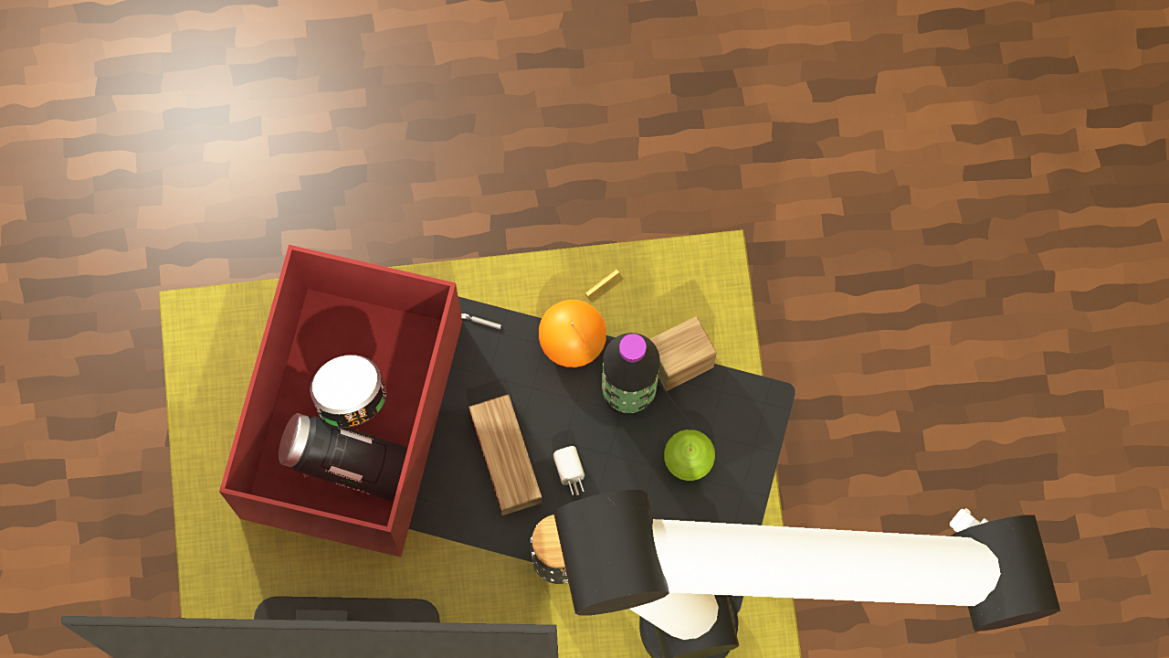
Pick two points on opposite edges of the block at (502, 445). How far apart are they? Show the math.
True span ≈ 13.7 cm
Opposite edges: (488, 400), (522, 508)
Span in pixels = √((522 − 488)² + (508 − 400)²) = 113 px
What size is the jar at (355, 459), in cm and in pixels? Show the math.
True span ≈ 14.5 cm
Opposite edges: (282, 436), (400, 474)
Span in pixels = √((400 − 282)² + (474 − 436)²) = 124 px
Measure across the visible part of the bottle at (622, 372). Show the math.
True span ≈ 6.3 cm
Opposite edges: (602, 370), (657, 377)
Span in pixels = √((657 − 602)² + (377 − 370)²) = 55 px
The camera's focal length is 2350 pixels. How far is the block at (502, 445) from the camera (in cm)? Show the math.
Depth = focal length × true span ÷ span in pixels = 2350 × 13.7 ÷ 113 = 284.9 cm
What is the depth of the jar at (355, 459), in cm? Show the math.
Depth = focal length × true span ÷ span in pixels = 2350 × 14.5 ÷ 124 = 274.8 cm
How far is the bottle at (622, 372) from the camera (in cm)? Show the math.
Depth = focal length × true span ÷ span in pixels = 2350 × 6.3 ÷ 55 = 269.2 cm
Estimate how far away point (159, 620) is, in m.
2.40
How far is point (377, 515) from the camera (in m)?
2.82
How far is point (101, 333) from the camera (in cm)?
365.0
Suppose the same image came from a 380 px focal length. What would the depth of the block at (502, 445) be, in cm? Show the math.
Depth = focal length × true span ÷ span in pixels = 380 × 13.7 ÷ 113 = 46.1 cm
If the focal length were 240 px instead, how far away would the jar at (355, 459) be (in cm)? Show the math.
Depth = focal length × true span ÷ span in pixels = 240 × 14.5 ÷ 124 = 28.1 cm
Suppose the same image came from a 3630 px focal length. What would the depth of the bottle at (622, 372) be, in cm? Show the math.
Depth = focal length × true span ÷ span in pixels = 3630 × 6.3 ÷ 55 = 415.8 cm
